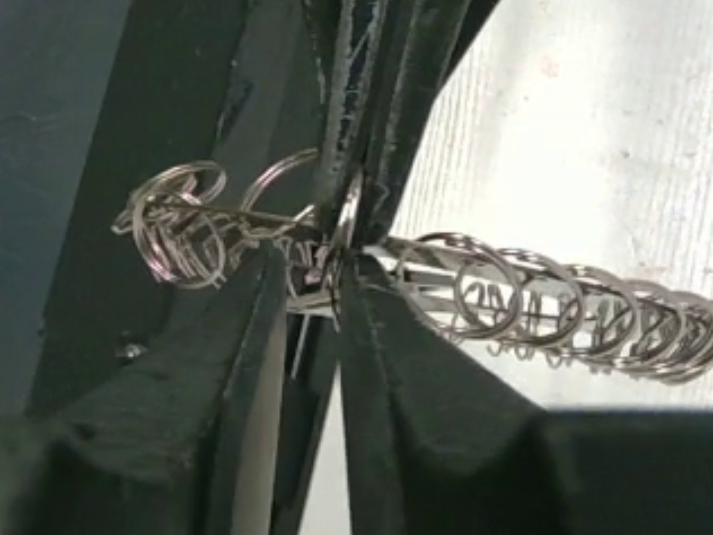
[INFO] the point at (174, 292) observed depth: 43.9 cm
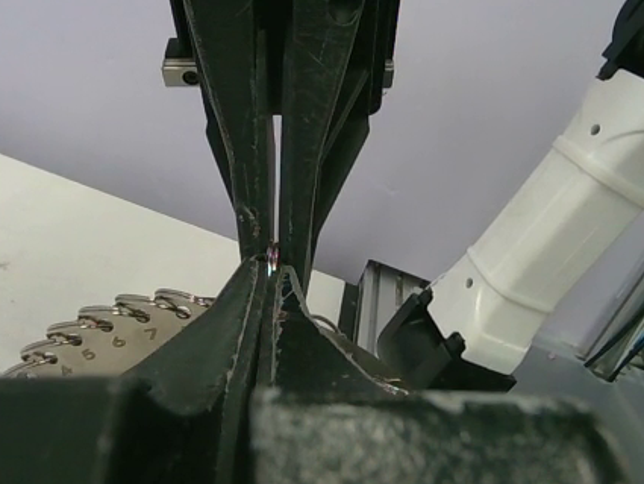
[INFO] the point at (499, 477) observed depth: 3.2 cm
